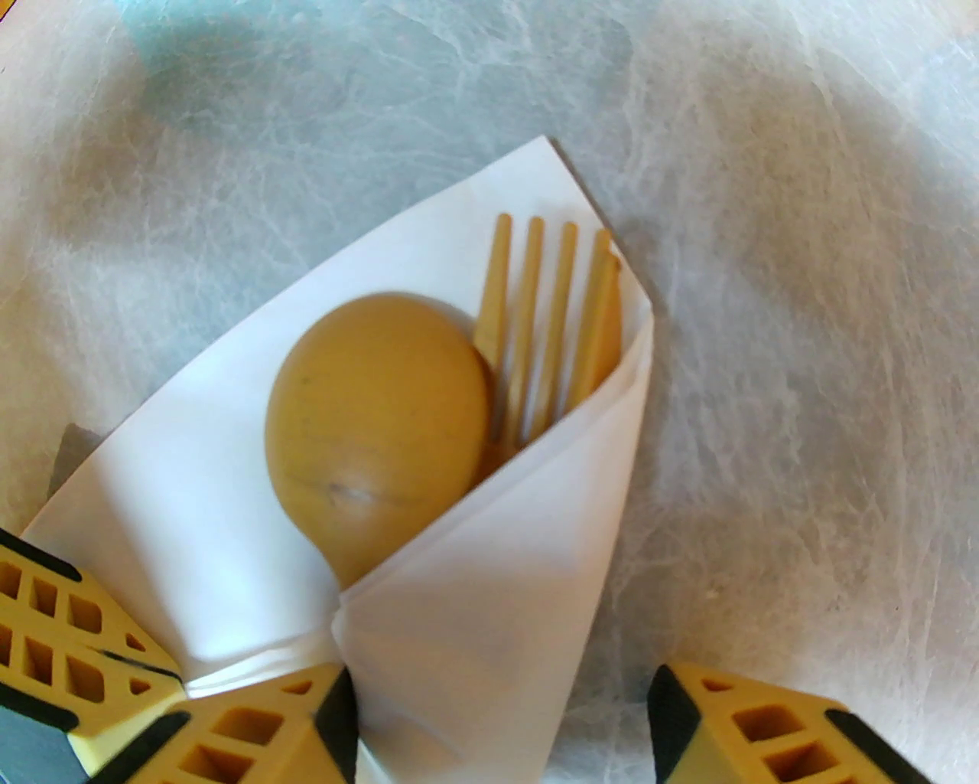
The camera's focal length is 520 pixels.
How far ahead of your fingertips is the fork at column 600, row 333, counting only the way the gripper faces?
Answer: 2.2 cm
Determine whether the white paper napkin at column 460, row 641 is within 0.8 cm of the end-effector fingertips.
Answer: nope
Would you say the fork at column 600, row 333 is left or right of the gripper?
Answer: right
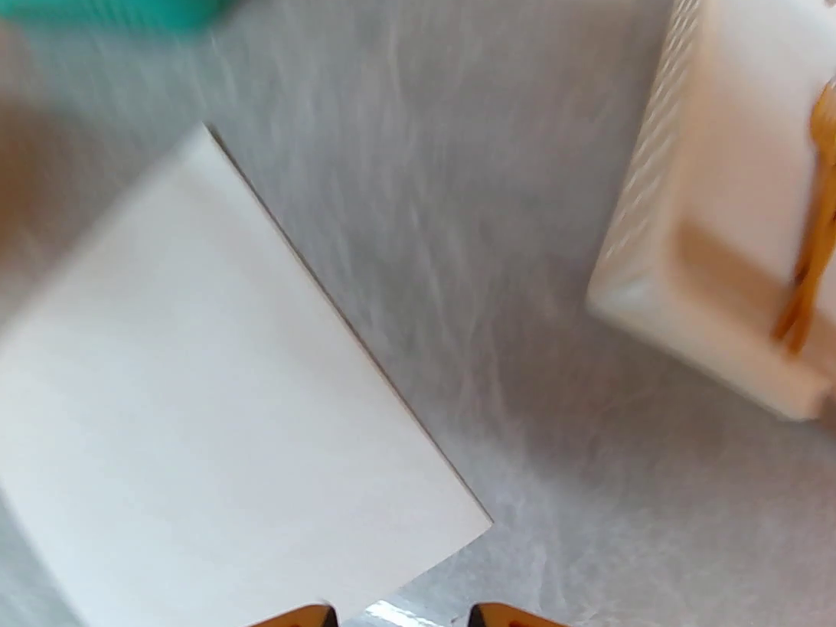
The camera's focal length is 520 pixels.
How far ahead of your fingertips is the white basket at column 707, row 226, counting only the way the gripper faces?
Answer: 12.7 cm
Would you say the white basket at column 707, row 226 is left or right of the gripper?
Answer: right
